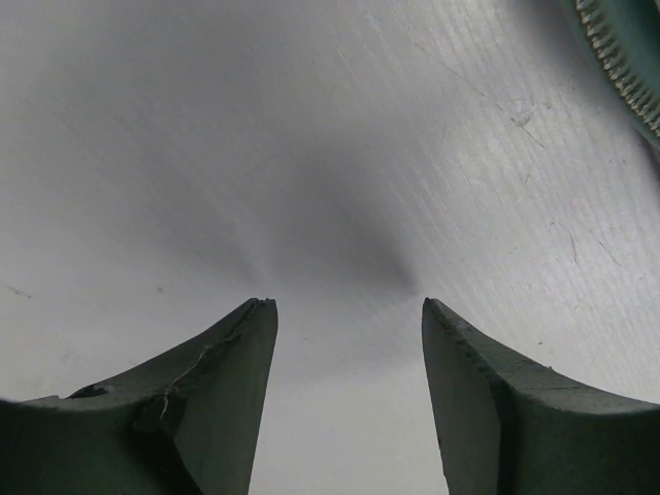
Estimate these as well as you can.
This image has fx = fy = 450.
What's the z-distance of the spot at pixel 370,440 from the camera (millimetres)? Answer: 207 mm
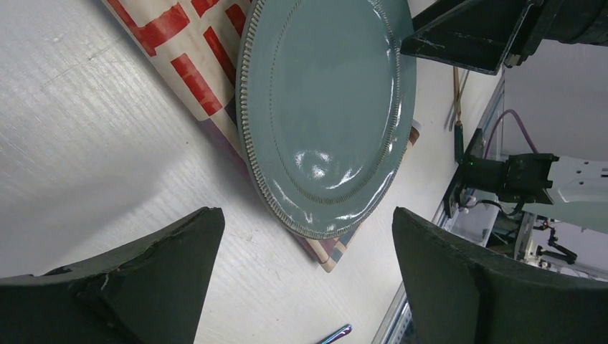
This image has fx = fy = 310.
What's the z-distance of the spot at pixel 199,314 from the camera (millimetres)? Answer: 124 mm
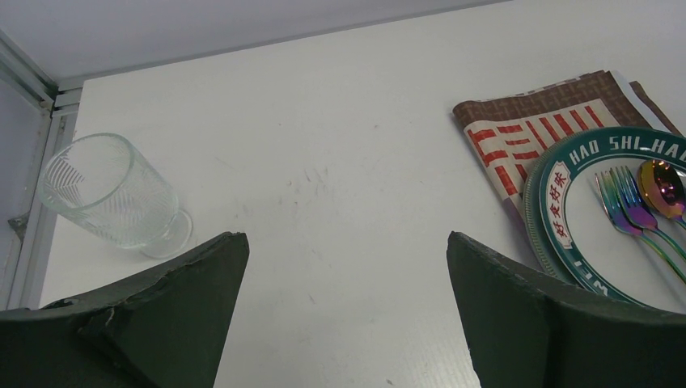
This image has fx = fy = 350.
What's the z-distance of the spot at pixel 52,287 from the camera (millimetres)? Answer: 329 mm
